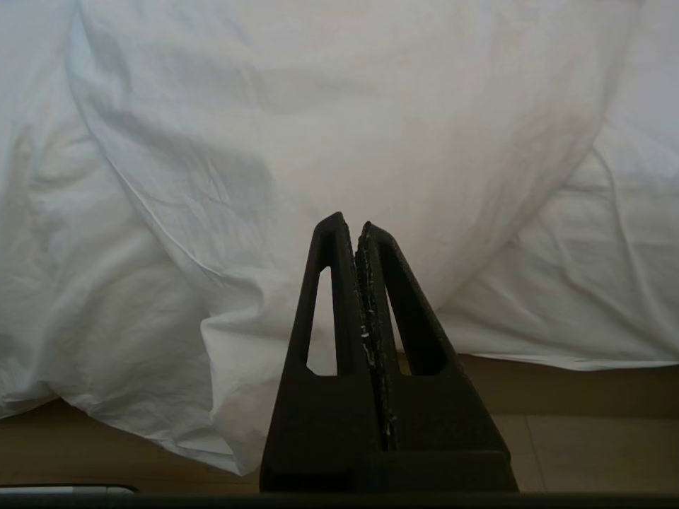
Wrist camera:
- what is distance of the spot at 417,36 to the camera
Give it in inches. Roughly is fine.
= 14
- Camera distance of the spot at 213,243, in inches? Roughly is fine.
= 12
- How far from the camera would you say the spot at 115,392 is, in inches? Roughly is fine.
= 19
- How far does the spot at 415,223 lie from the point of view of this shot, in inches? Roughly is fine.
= 12
